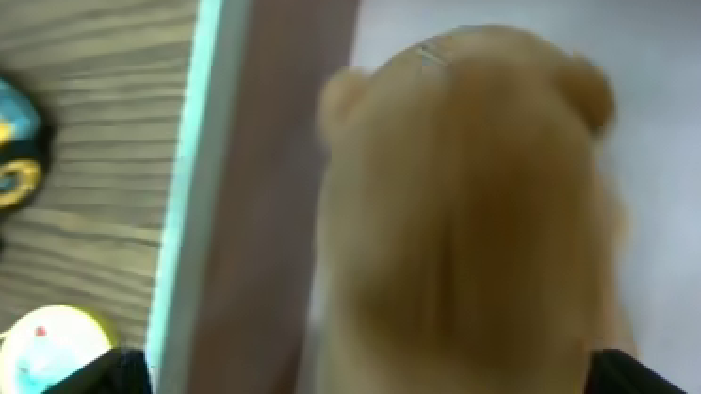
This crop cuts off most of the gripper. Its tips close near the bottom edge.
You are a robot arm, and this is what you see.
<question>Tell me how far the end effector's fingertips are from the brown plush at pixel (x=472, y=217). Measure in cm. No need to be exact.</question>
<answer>about 4 cm</answer>
